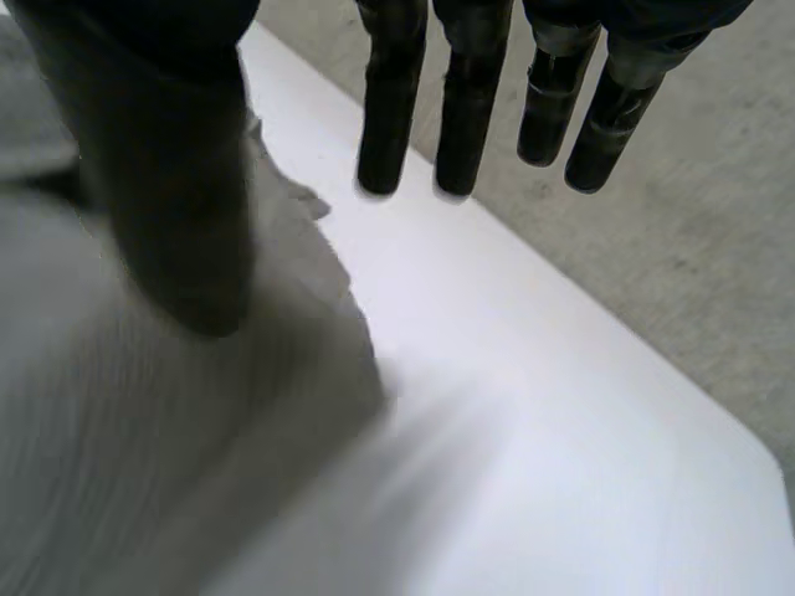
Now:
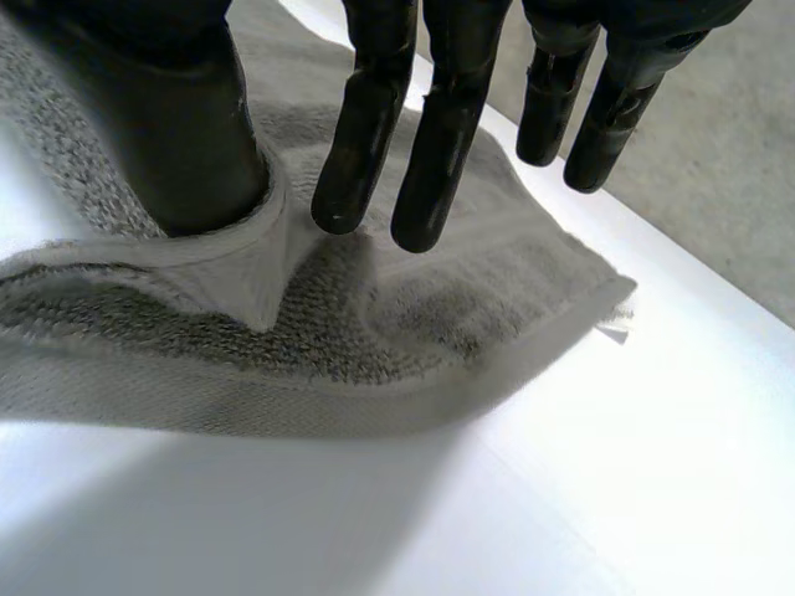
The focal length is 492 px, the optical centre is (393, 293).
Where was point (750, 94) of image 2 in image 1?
[633, 162]
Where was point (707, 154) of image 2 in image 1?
[601, 211]
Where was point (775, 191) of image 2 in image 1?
[656, 246]
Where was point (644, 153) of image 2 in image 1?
[551, 207]
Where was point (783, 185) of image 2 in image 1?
[661, 241]
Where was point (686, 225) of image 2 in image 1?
[586, 271]
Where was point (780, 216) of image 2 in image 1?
[661, 267]
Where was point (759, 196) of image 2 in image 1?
[644, 249]
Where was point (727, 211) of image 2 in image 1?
[619, 261]
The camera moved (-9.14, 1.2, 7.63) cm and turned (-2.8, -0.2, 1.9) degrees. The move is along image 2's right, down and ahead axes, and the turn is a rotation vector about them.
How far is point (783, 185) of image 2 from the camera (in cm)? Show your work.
Same point in image 1: (661, 241)
Lens distortion: small
With the camera's turn undone = (661, 241) rotated by (2.8, 0.2, -1.9) degrees = (663, 207)
Disparity in x = 663 - 783 = -120 px
Pixels from centre = 663 - 393 = 270 px
Depth = (focal length × move right - pixels from centre × move ahead) / disparity = (492 × (-9.14) - 270 × 7.63) / (-120) = (-4496.88 - 2060.1) / (-120) = -6556.98 / (-120) = 54.6 cm
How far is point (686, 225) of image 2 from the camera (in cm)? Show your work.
Same point in image 1: (586, 271)
Lens distortion: small
With the camera's turn undone = (586, 271) rotated by (2.8, 0.2, -1.9) degrees = (587, 240)
Disparity in x = 587 - 686 = -99 px
Pixels from centre = 587 - 393 = 194 px
Depth = (focal length × move right - pixels from centre × move ahead) / disparity = (492 × (-9.14) - 194 × 7.63) / (-99) = (-4496.88 - 1480.22) / (-99) = -5977.1 / (-99) = 60.4 cm
